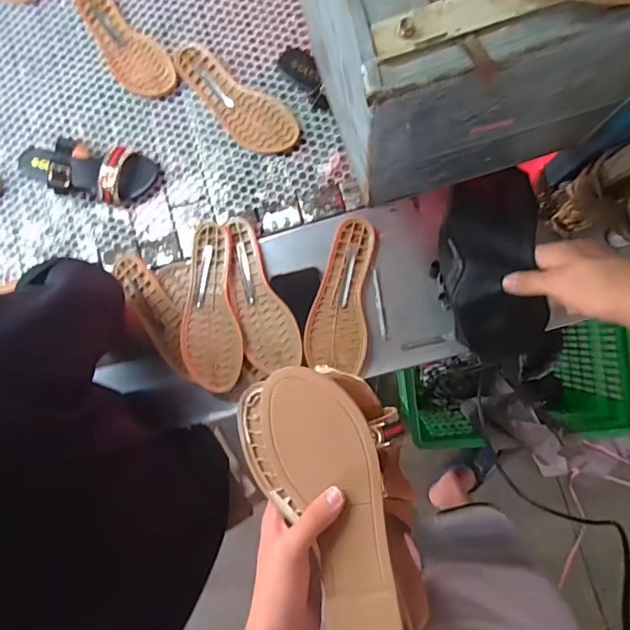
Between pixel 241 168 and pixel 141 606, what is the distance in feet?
2.186

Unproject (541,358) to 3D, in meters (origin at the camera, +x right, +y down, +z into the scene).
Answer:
(0.642, 0.122, 1.270)

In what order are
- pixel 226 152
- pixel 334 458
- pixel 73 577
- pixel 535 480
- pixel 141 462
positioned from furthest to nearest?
pixel 535 480 → pixel 226 152 → pixel 141 462 → pixel 73 577 → pixel 334 458

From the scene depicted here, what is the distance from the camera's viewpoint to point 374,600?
367 millimetres

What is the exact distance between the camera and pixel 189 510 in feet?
2.426

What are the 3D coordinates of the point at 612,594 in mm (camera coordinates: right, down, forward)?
(837, 786, 1257)

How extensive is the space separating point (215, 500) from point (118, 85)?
0.722m

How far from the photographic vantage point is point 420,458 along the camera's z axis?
142.0 cm

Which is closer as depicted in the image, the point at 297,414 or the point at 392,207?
the point at 297,414

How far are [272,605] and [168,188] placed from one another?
598 millimetres

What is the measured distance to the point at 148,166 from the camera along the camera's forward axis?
703 mm

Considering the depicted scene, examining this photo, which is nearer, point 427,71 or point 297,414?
point 427,71

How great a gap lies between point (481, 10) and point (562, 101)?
0.465 feet

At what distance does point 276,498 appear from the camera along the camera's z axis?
40.9 centimetres

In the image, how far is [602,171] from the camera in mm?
493

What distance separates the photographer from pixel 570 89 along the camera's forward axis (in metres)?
0.354

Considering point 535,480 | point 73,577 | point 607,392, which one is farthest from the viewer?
point 535,480

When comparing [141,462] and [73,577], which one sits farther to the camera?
[141,462]

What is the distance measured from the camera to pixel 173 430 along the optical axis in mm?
700

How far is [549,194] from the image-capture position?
2.030 ft

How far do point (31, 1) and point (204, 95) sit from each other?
1.152 ft

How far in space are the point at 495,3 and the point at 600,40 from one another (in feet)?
0.245

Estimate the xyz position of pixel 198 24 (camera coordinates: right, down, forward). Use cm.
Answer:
(-18.7, -46.5, 71.7)
